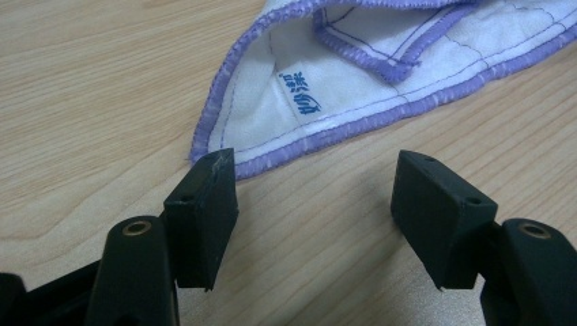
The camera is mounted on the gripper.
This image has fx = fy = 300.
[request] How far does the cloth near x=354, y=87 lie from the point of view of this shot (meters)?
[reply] About 0.128 meters from the camera.
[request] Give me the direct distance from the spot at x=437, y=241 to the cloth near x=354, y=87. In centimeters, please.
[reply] It's about 7.7 centimeters.
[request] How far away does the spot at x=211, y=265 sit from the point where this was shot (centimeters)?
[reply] Roughly 7.0 centimeters.
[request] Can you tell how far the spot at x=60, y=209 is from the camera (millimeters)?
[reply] Its depth is about 106 millimeters.
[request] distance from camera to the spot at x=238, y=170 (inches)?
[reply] Maybe 4.4 inches.
